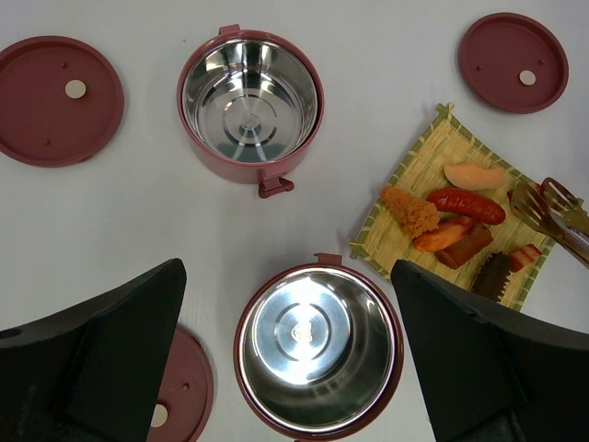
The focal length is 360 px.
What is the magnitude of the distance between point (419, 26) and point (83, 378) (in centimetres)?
52.5

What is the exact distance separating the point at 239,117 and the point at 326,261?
0.201 metres

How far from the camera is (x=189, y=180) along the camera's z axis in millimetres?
394

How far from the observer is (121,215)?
379 millimetres

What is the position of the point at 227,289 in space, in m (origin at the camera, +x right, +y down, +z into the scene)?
(-0.073, 0.070, 0.383)

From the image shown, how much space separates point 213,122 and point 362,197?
189 millimetres

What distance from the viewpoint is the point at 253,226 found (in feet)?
1.301

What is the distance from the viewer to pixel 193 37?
1.378 feet

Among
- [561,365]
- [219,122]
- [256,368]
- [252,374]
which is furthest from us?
[219,122]

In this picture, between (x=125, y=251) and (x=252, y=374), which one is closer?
(x=252, y=374)

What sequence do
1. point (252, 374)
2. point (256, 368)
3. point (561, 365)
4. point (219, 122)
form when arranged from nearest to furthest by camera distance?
point (561, 365) → point (252, 374) → point (256, 368) → point (219, 122)

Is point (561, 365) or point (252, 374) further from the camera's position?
point (252, 374)

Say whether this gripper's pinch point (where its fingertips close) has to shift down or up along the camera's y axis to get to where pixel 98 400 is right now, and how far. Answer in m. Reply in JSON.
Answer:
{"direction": "down", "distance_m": 0.023}

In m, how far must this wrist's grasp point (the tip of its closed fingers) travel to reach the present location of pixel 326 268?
0.164

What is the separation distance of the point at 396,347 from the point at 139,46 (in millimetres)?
422

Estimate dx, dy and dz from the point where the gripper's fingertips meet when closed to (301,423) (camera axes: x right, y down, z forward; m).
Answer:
(0.006, 0.145, 0.145)

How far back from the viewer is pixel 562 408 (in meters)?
0.061

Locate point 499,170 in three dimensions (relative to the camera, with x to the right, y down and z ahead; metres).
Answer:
(0.246, -0.065, 0.431)

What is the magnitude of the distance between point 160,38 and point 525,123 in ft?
1.534

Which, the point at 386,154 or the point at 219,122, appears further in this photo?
the point at 386,154

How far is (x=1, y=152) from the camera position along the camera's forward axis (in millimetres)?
371

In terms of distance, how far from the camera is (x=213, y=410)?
364mm

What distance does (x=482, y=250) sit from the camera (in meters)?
0.422

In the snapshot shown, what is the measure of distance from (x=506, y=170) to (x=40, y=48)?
0.557 m

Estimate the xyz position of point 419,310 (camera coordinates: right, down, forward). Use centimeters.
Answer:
(4.4, 3.1, 12.7)

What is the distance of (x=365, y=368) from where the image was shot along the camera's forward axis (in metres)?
0.336

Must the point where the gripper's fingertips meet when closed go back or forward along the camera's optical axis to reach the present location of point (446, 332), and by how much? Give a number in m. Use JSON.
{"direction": "back", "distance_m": 0.046}
